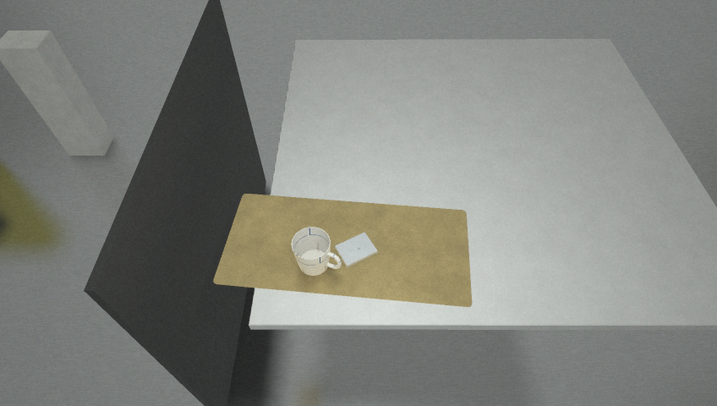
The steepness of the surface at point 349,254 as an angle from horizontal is 0 degrees.
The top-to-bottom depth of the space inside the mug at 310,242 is 9cm.
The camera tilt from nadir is 39 degrees.
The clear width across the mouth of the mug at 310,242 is 9cm.
